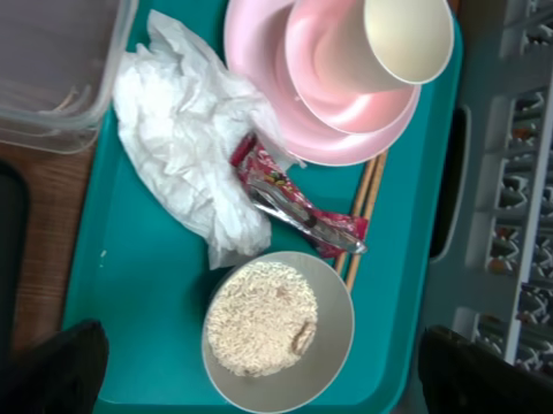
Q: Which way must you shift to be aligned with the pink bowl at column 357, row 113: left or right?
A: Should be right.
Q: So is the white cup left of the fingers, or right of them?
A: Right, that's it.
Q: How far away along the pointing direction is the pink bowl at column 357, row 113 from the gripper fingertips? Report lengths in millimeters.
A: It's 265 mm.
Q: How far is the white cup in front of your fingers, counting only the direction they point? Report lengths in millimeters.
A: It's 206 mm.
